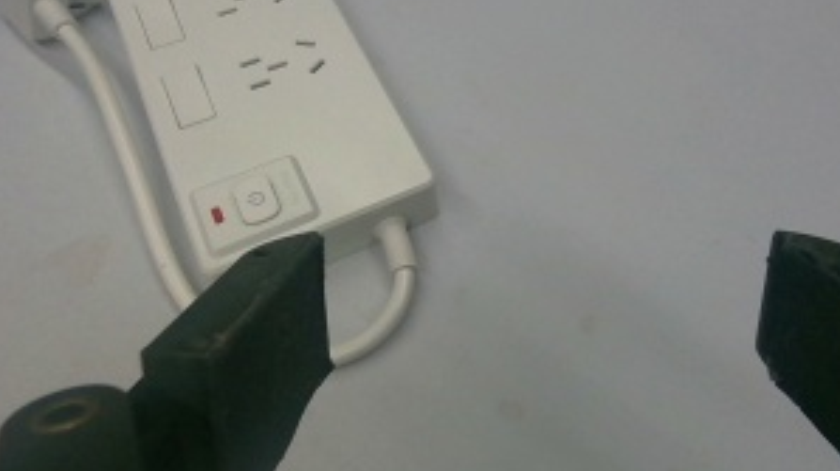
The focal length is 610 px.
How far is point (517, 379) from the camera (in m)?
0.212
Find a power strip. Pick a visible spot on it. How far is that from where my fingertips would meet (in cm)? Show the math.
Where the fingertips would meet: pixel (534, 277), depth ≈ 11.2 cm
Power strip: pixel (291, 156), depth ≈ 22.2 cm
Forward = object depth − fingertip depth = 22.2 − 11.2 = 11.0 cm
Right of the fingertips ≈ -7.9 cm
Down from the fingertips ≈ -3.6 cm
Straight-line distance = √(forward² + right² + down²) = √(11.0² + (-7.9)² + (-3.6)²) = 14.0 cm
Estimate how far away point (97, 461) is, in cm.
5.5
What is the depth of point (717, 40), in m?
0.296
